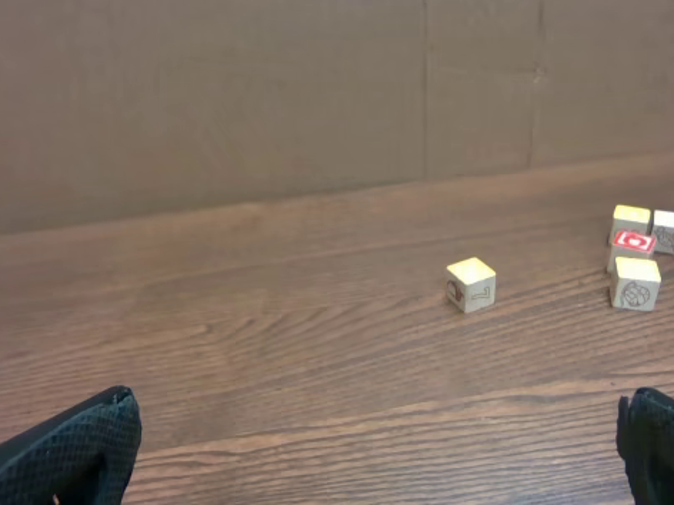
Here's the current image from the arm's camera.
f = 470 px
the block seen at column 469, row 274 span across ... 4.0 cm
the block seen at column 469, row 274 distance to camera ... 37.7 cm
